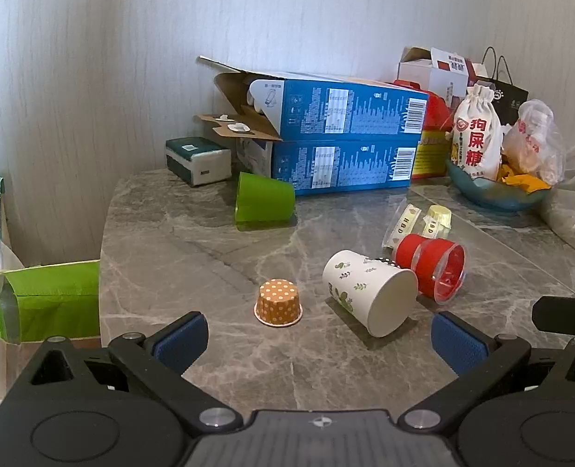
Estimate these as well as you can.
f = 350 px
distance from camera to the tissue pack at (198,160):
60.7cm.
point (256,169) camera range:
62.3cm.
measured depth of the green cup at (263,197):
48.6cm.
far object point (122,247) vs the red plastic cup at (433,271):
Point (122,247).
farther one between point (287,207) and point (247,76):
Point (247,76).
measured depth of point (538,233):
53.8cm.
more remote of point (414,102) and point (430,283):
Point (414,102).
